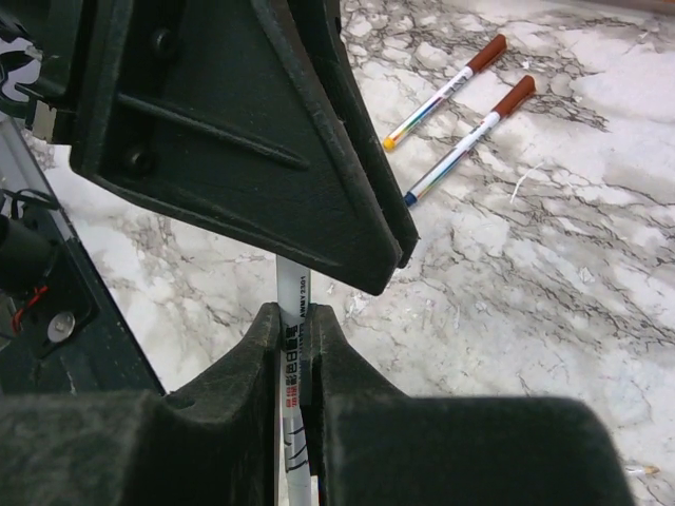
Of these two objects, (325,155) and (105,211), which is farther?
(105,211)

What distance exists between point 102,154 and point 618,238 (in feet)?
1.016

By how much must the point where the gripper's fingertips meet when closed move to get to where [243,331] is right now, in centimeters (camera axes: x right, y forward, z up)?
(-6.2, 20.8, -4.2)

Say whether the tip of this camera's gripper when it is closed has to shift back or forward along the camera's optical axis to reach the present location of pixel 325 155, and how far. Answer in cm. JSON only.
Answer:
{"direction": "back", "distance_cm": 3.5}

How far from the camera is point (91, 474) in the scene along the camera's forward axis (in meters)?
0.030

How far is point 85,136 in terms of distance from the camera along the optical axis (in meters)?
0.111

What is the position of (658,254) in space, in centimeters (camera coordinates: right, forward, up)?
(20.1, 29.2, -0.1)

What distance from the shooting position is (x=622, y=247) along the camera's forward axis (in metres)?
0.301

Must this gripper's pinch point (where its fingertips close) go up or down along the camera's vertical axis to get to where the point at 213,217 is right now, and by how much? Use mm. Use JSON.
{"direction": "up", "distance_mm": 29}

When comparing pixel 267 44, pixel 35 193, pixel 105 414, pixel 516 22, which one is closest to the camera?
pixel 105 414

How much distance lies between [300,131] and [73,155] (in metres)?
0.059

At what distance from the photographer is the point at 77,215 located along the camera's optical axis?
0.477 metres

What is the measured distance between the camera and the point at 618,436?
25.7cm

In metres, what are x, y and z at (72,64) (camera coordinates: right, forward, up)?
(-0.066, 0.110, 0.047)

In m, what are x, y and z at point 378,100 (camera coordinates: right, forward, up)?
(0.036, 0.418, 0.139)

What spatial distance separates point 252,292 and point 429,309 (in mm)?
142

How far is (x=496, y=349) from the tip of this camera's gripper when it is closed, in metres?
0.191

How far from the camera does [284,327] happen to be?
135mm

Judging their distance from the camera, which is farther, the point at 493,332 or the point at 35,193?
the point at 35,193

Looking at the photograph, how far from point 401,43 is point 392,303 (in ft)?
0.861

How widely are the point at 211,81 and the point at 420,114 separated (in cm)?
29.7

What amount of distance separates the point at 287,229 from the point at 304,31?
64 mm

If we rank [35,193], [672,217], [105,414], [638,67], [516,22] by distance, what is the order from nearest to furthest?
[105,414] < [672,217] < [638,67] < [516,22] < [35,193]

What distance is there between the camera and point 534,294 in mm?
304

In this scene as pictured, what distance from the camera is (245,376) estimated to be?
0.084 metres

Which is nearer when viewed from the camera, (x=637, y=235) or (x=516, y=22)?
(x=637, y=235)

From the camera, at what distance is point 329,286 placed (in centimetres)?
35.2
